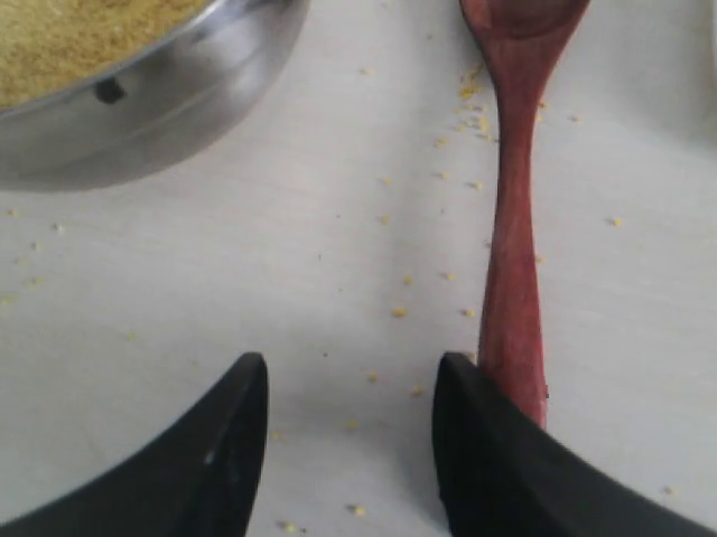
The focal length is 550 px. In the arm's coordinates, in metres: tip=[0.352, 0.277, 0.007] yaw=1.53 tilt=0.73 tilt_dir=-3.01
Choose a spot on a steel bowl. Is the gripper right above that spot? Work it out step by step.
Steel bowl: pixel (148, 112)
Spot straight below the gripper: (361, 398)
Gap right in the image ≈ -0.037 m
Gap up in the image ≈ 0.050 m
Image right, in the arm's axes = (cos(yaw), sin(yaw)) = (cos(1.53), sin(1.53)) = (0.041, 0.999)
Image up, in the arm's axes = (-sin(yaw), cos(yaw)) = (-0.999, 0.041)
Move = gap right · image right + gap up · image up = -0.037 · (0.041, 0.999) + 0.050 · (-0.999, 0.041) = (-0.051, -0.035) m
Goal = tip + move = (0.352, 0.277) + (-0.051, -0.035) = (0.301, 0.242) m
Length of the move = √((-0.051)² + (-0.035)²) = 0.062 m
Lined up (within 0.02 m)? 0.062 ≥ 0.02, so no
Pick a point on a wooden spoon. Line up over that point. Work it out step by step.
Wooden spoon: pixel (521, 34)
Spot straight below the gripper: (361, 398)
Gap right in the image ≈ 0.046 m
Gap up in the image ≈ 0.105 m
Image right, in the arm's axes = (cos(yaw), sin(yaw)) = (cos(1.53), sin(1.53)) = (0.041, 0.999)
Image up, in the arm's axes = (-sin(yaw), cos(yaw)) = (-0.999, 0.041)
Move = gap right · image right + gap up · image up = 0.046 · (0.041, 0.999) + 0.105 · (-0.999, 0.041) = (-0.103, 0.050) m
Goal = tip + move = (0.352, 0.277) + (-0.103, 0.050) = (0.249, 0.327) m
Length of the move = √((-0.103)² + 0.050²) = 0.114 m
Lined up already (within 0.02 m)? 0.114 ≥ 0.02, so no
